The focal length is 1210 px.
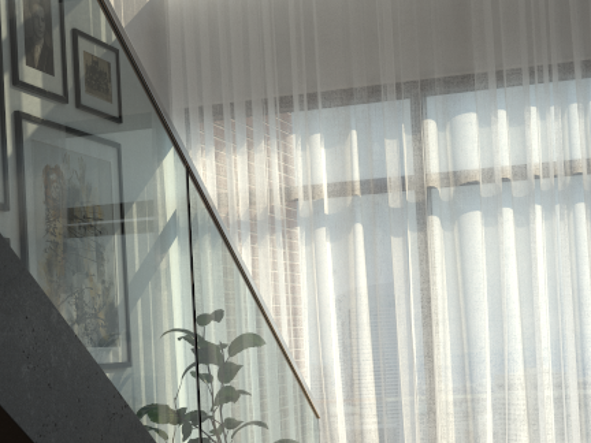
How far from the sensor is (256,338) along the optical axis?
3.52m

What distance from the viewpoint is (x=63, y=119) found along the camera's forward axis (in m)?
2.51

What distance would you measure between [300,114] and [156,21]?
913mm

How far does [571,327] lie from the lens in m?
5.24

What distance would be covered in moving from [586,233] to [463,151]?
0.67 m

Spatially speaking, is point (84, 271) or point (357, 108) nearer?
point (84, 271)

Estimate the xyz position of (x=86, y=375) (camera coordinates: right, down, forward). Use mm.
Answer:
(-417, 308, 2408)

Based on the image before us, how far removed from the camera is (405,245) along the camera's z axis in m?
5.46

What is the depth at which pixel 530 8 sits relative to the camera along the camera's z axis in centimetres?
554

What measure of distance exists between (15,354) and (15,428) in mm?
133

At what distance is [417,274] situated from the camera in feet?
17.9

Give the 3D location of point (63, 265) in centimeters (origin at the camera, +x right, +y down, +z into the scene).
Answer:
(-47, 9, 245)

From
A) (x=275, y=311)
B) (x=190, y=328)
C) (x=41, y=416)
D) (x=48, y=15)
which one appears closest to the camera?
(x=41, y=416)

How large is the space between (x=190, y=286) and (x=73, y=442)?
816mm

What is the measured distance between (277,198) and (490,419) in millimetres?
1400

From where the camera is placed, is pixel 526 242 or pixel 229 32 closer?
pixel 526 242

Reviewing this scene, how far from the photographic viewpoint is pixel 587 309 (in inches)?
210

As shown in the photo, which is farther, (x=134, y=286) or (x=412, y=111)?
(x=412, y=111)

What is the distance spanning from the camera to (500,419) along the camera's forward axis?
17.3 ft

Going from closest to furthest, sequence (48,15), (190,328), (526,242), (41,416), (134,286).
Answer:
1. (41,416)
2. (48,15)
3. (134,286)
4. (190,328)
5. (526,242)

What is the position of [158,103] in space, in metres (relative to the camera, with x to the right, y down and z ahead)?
(-0.33, -0.28, 2.97)

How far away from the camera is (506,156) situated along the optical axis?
217 inches

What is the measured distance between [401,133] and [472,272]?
727 mm
